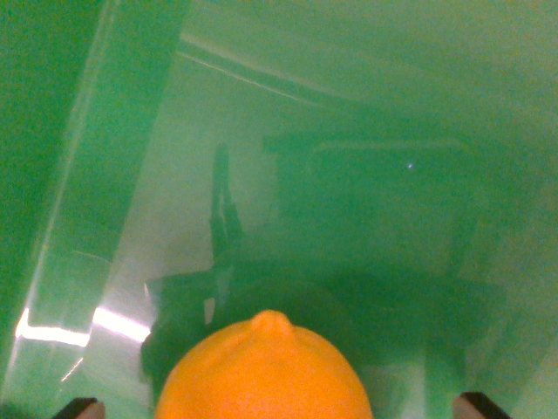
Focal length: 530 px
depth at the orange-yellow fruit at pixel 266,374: 11.1cm.
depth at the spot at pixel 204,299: 15.5cm.
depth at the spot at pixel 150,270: 15.6cm.
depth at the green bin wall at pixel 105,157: 15.4cm.
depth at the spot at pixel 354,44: 14.6cm.
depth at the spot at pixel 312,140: 14.9cm.
